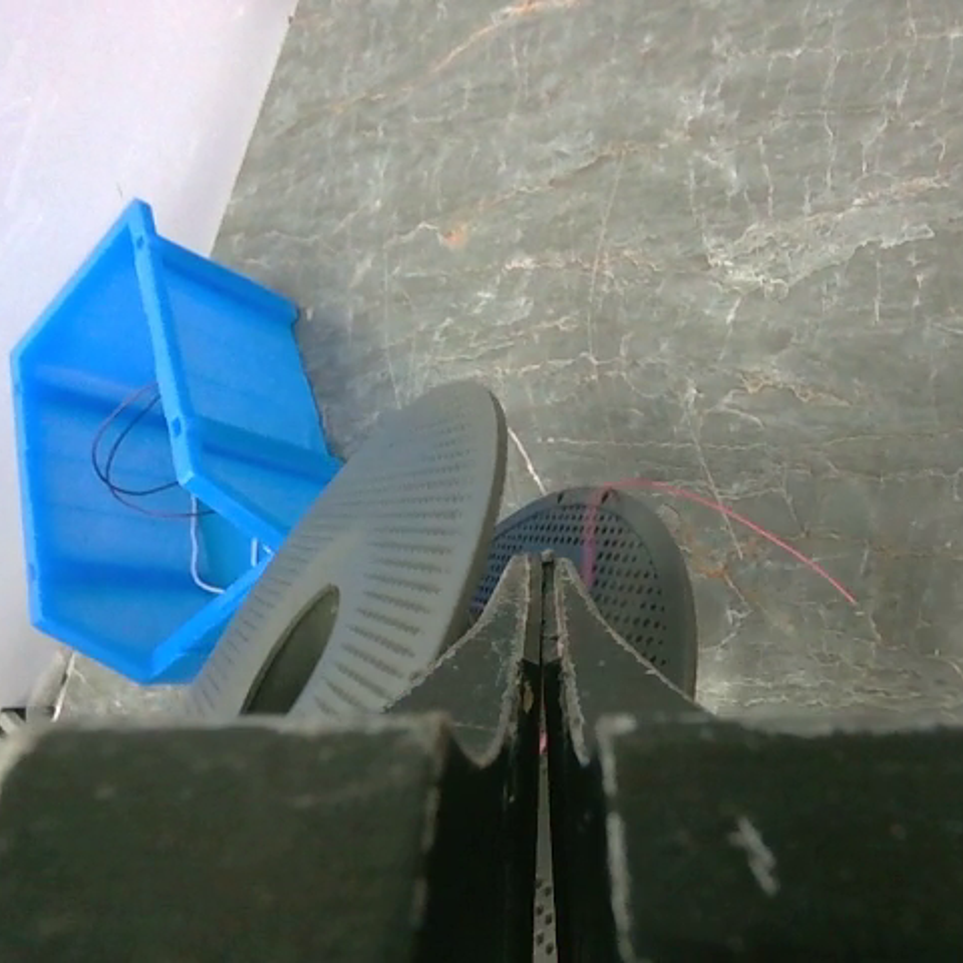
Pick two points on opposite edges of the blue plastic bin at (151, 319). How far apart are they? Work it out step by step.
Real size: about 23.5 cm
Edges: (32, 616), (260, 286)
Apparent size = sqrt((260 - 32)^2 + (616 - 286)^2) = 401 px
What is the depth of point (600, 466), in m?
0.378
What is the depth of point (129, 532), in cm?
49.4
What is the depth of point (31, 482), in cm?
46.1
